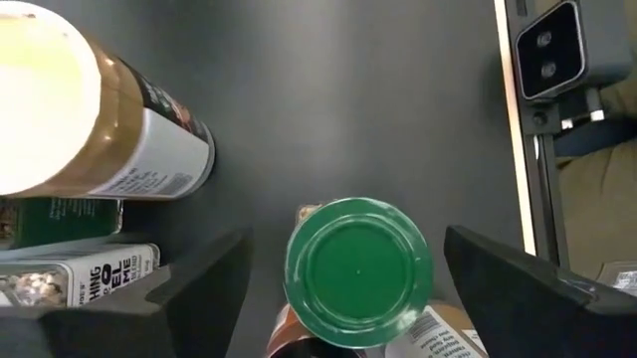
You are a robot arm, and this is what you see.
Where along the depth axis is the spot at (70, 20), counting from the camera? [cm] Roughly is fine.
21 cm.
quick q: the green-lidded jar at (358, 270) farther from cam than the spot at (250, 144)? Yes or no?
No.
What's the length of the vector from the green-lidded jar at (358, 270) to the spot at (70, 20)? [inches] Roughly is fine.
10 in.
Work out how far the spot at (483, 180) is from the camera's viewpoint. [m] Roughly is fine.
0.21 m.
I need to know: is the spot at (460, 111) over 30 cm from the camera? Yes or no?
No.
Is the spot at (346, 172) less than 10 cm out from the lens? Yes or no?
No.
